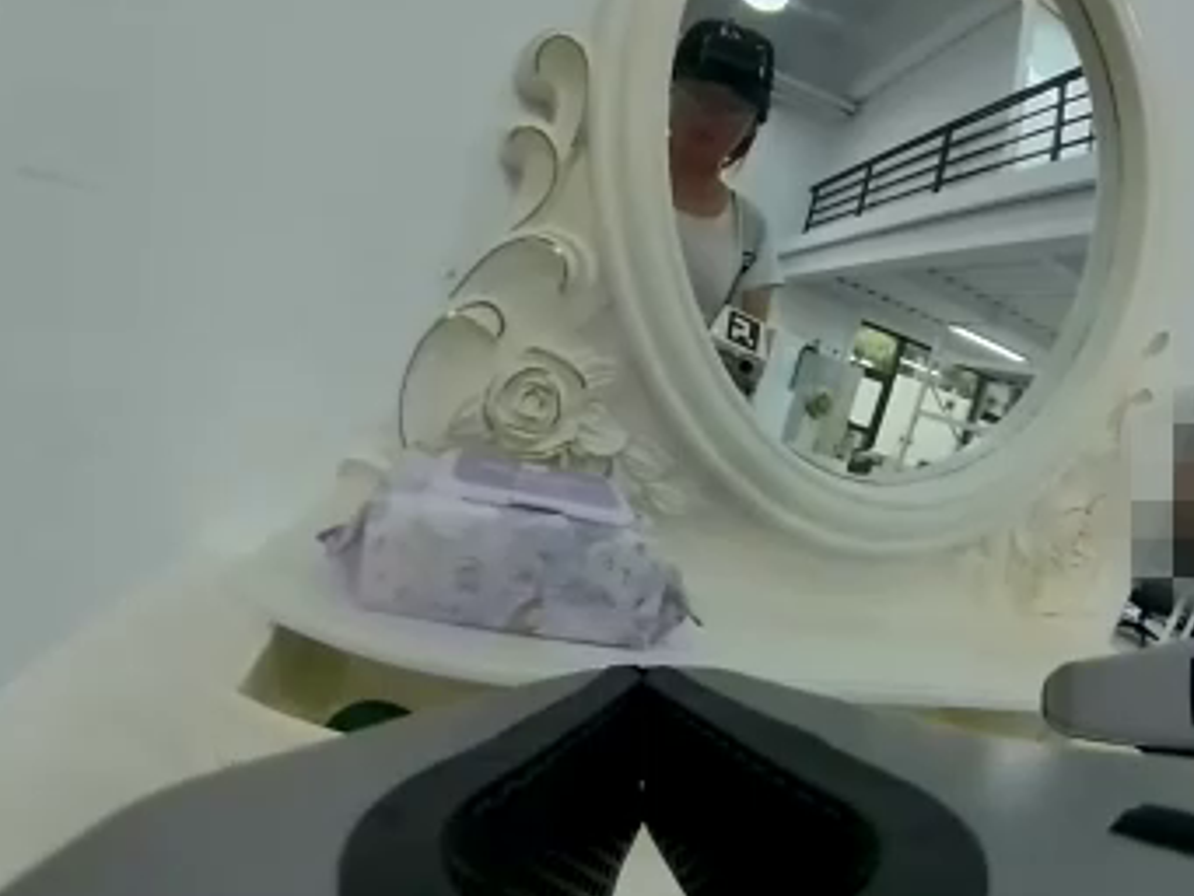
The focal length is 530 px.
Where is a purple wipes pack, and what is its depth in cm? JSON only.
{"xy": [505, 547], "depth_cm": 22.9}
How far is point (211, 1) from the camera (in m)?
0.273
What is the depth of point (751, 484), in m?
0.350
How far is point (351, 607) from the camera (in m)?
0.217
